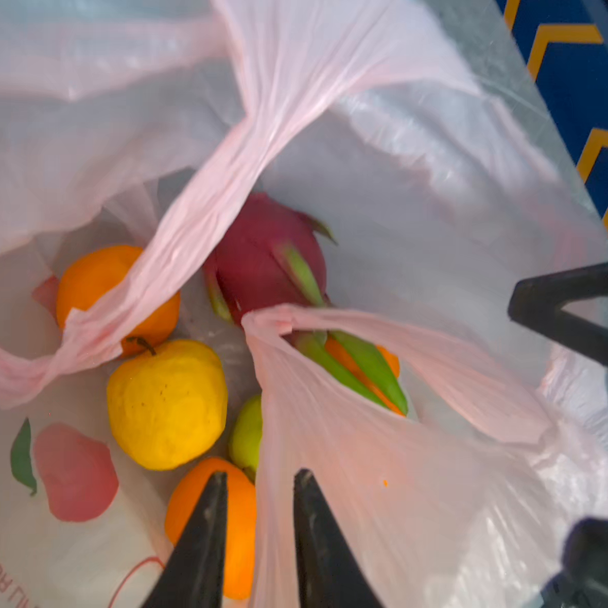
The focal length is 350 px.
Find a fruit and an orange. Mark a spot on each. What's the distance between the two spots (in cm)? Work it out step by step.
Fruit: pixel (166, 390), depth: about 19.8 cm
Orange: pixel (241, 501), depth: about 20.6 cm
Difference in the image plane: about 7.7 cm
Depth difference = 20.6 - 19.8 = 0.8 cm
Distance = sqrt(difference in the image plane^2 + depth difference^2) = sqrt(7.7^2 + 0.8^2) = 7.7 cm
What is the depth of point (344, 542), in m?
0.070
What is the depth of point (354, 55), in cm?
9.8
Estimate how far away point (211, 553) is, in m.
0.067
